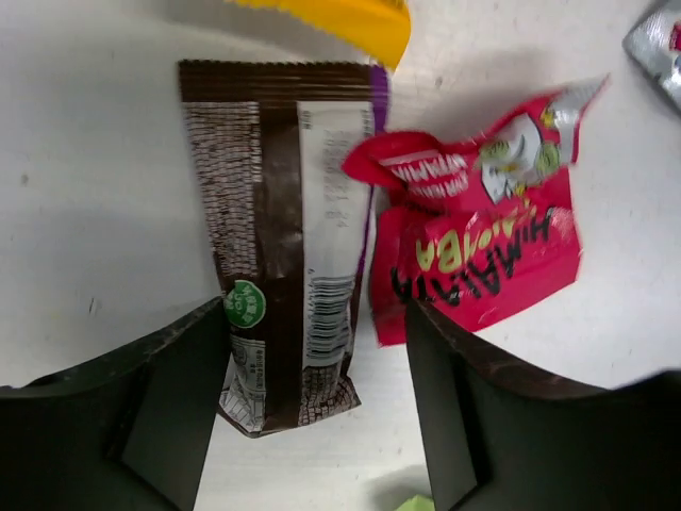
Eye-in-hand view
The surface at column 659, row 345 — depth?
About 20.1 centimetres.
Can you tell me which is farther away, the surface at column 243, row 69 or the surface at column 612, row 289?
The surface at column 612, row 289 is the farther one.
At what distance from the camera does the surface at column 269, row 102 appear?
That's 12.4 centimetres.
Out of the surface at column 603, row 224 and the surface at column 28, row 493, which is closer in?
the surface at column 28, row 493
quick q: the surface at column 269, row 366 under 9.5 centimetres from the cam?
no
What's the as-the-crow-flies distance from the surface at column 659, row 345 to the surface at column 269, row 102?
I get 21.3 centimetres.
